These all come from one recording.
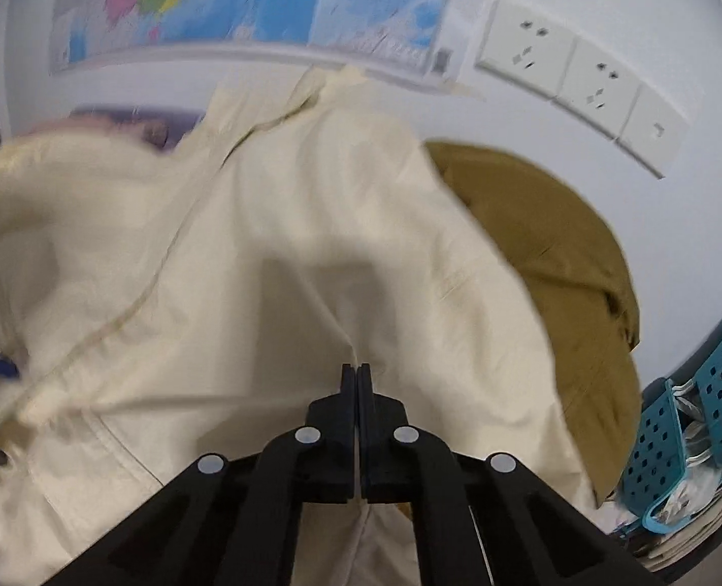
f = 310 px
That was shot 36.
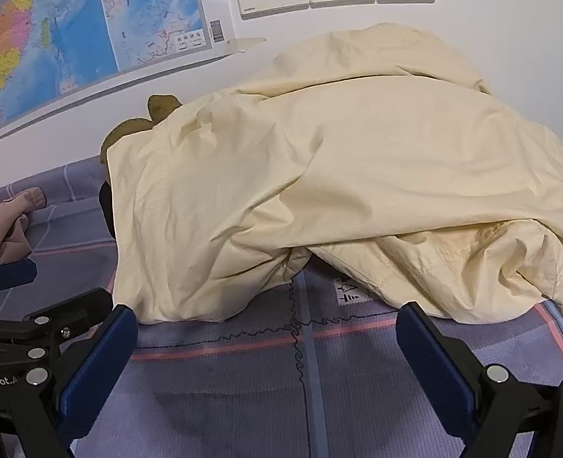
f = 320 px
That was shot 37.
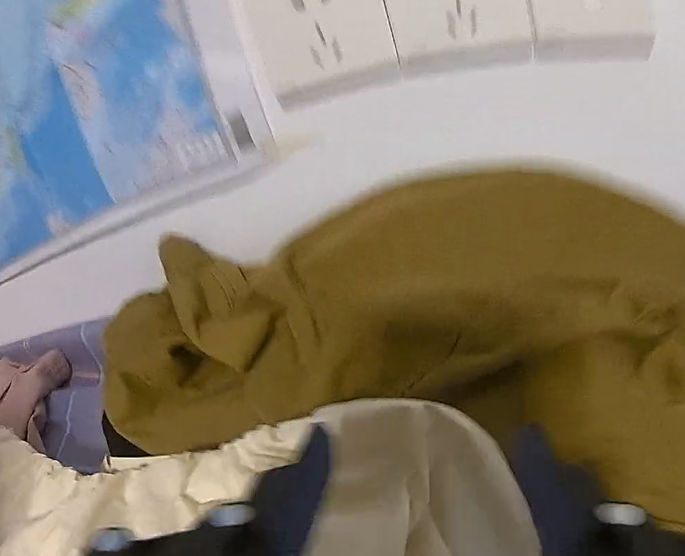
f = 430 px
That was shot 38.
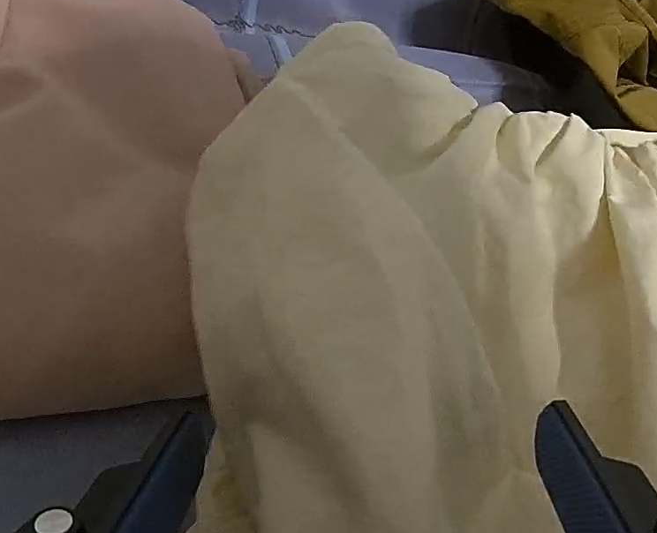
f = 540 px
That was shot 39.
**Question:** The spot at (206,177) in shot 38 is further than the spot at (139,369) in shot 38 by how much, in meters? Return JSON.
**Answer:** {"estimate_m": 0.050}

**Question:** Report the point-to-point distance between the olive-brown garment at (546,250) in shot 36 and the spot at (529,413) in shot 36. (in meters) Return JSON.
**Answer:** {"estimate_m": 0.143}

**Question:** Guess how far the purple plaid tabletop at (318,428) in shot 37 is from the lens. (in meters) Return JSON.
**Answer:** {"estimate_m": 0.139}

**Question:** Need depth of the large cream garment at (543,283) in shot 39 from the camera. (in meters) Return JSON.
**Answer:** {"estimate_m": 0.172}

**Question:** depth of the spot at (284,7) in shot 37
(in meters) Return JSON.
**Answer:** {"estimate_m": 0.338}

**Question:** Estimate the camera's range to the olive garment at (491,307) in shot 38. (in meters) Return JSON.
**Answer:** {"estimate_m": 0.192}

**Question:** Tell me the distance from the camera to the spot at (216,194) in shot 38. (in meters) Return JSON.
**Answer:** {"estimate_m": 0.339}

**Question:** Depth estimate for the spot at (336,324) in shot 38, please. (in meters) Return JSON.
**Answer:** {"estimate_m": 0.226}

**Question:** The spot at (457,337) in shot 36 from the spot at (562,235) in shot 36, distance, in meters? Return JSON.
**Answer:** {"estimate_m": 0.170}

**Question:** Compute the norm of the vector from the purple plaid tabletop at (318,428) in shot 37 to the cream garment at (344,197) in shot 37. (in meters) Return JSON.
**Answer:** {"estimate_m": 0.123}

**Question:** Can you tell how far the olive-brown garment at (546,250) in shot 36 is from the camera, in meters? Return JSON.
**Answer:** {"estimate_m": 0.226}

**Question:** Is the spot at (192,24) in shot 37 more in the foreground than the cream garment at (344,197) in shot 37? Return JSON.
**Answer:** {"estimate": false}

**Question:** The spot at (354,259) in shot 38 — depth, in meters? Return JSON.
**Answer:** {"estimate_m": 0.246}

